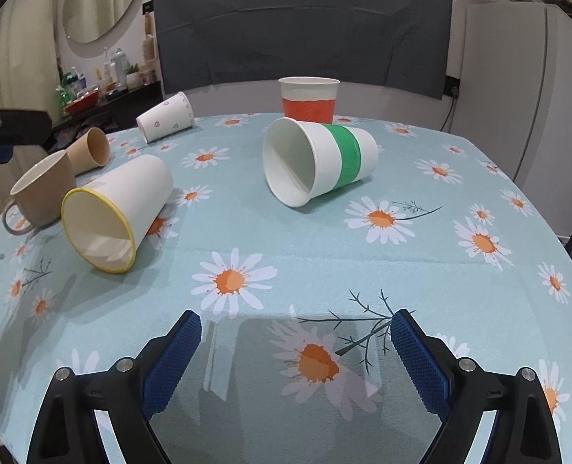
The spot at (x=405, y=64) and the spot at (x=86, y=210): which is further from the camera? Tell me briefly.

It would be the spot at (x=405, y=64).

Report the depth value at the spot at (x=452, y=306). Roughly is fine. Tell me briefly.

That's 0.13 m.

What's the range from the camera to the spot at (x=136, y=192)? Roughly is fine. Tell me briefly.

The camera is 0.15 m from the spot at (x=136, y=192).

